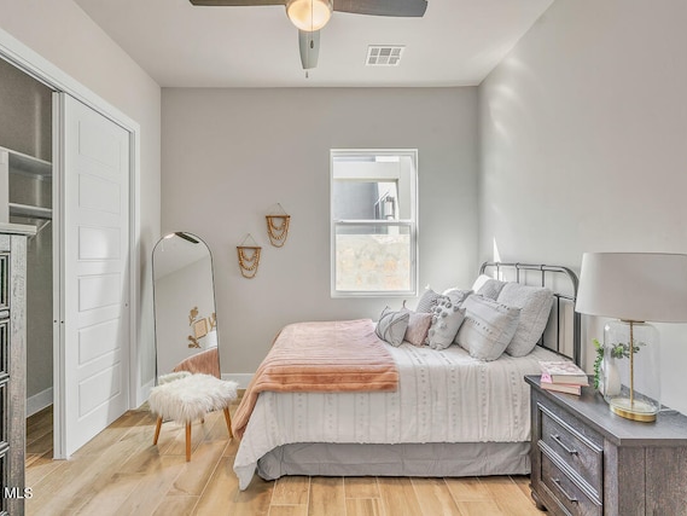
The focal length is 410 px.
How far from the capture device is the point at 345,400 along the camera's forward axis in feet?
7.74

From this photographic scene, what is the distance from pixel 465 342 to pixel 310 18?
205cm

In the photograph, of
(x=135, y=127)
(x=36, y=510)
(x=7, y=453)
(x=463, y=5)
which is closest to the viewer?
(x=7, y=453)

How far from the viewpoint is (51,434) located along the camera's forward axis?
2.97 m

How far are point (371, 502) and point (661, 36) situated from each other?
102 inches

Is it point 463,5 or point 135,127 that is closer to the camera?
point 463,5

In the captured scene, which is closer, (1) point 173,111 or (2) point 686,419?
(2) point 686,419

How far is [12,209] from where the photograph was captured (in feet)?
9.86

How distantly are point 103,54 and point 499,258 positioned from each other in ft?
11.4

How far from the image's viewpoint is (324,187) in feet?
13.1

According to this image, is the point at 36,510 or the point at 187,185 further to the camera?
the point at 187,185

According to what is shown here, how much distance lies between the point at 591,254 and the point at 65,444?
3.14 meters

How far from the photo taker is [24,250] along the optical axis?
1216 mm

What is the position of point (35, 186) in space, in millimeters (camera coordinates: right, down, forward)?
(-2565, -593, 3379)

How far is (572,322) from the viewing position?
8.24 feet

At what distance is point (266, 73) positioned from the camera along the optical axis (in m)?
3.63

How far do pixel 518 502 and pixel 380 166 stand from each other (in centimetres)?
294

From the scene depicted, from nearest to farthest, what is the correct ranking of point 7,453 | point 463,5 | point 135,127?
point 7,453, point 463,5, point 135,127

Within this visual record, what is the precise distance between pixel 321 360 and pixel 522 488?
1313mm

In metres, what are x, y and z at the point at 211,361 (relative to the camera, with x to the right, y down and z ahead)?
(-1.19, 0.93, 3.69)

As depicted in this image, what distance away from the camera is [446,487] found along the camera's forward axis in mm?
2335

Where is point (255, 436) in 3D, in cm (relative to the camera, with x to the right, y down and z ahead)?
(-48, 98, 225)

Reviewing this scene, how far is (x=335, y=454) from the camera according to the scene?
241 centimetres
